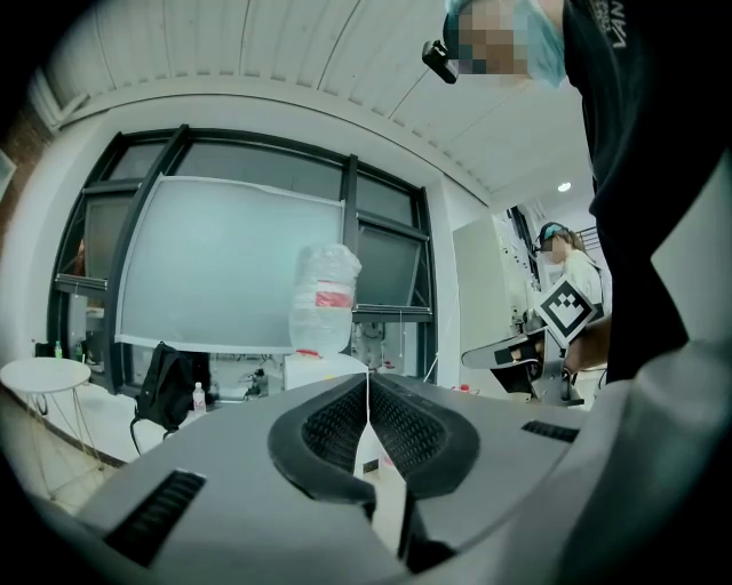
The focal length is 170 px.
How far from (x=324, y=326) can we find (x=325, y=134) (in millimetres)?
1788

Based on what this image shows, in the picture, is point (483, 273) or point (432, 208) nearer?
point (483, 273)

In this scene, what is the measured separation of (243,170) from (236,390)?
1870 mm

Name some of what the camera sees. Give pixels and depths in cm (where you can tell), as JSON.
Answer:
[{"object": "bottle", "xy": [323, 298], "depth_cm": 68.2}, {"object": "backpack", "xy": [166, 390]}]

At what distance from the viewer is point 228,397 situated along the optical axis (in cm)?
95.1

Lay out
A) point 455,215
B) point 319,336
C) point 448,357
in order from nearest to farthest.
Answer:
point 319,336 < point 448,357 < point 455,215

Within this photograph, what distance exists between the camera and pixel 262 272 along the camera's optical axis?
1.188 m

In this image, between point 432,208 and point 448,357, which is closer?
point 448,357

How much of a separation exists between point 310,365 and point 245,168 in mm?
1792

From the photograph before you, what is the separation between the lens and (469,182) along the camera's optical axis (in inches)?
79.14

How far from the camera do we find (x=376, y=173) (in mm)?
1747

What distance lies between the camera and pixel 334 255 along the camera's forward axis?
28.13 inches

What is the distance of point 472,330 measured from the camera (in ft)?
4.426

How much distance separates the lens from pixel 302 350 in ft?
2.224

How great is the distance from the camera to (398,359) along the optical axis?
1882 millimetres

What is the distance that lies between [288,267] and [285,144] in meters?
1.304

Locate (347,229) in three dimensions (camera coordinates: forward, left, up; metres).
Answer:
(1.430, 0.184, 0.524)

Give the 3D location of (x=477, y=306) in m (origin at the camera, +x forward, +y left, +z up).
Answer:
(1.348, -0.945, -0.149)
